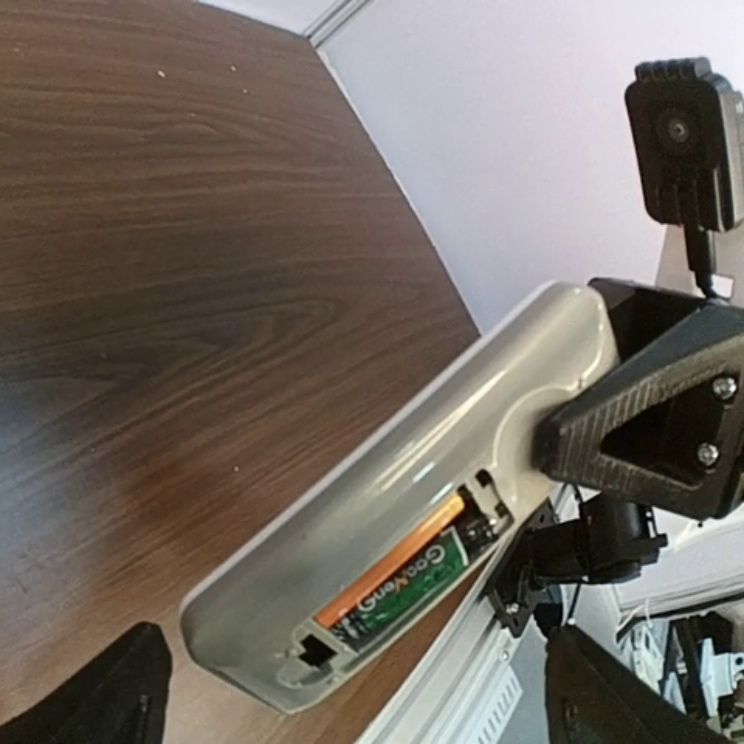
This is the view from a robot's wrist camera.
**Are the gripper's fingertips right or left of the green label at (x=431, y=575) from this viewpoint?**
left

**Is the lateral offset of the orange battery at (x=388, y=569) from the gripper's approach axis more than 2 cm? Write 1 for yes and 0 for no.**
0

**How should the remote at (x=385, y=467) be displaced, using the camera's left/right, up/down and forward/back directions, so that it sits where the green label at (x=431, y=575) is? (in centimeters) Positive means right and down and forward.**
(1.1, 2.7, 0.7)

